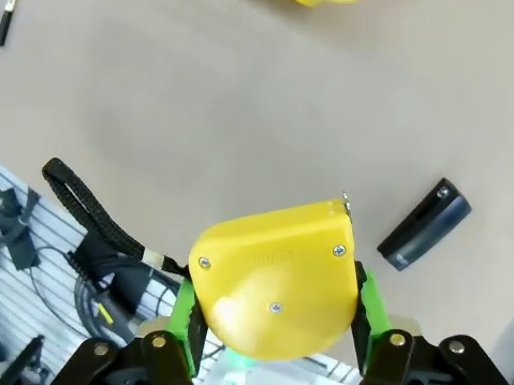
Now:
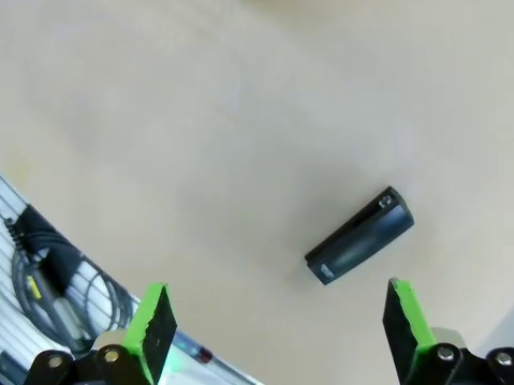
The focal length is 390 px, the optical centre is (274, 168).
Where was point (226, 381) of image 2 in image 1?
[300, 367]
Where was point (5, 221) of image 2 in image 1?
[65, 255]
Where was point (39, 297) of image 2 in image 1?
[111, 322]
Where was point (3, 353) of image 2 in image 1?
hidden
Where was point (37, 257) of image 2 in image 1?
[102, 284]
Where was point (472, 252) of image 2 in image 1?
[513, 223]
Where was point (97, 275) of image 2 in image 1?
[166, 290]
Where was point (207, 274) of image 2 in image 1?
hidden
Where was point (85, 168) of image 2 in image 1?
[162, 199]
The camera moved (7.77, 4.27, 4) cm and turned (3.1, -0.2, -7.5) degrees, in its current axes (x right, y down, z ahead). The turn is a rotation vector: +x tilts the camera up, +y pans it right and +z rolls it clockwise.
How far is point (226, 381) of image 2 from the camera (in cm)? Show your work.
Match in image 1: (300, 367)
Lens distortion: too large to triangulate
Depth: about 57.3 cm
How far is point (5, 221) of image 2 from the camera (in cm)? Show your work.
Match in image 1: (65, 255)
Lens distortion: too large to triangulate
Depth: about 52.5 cm
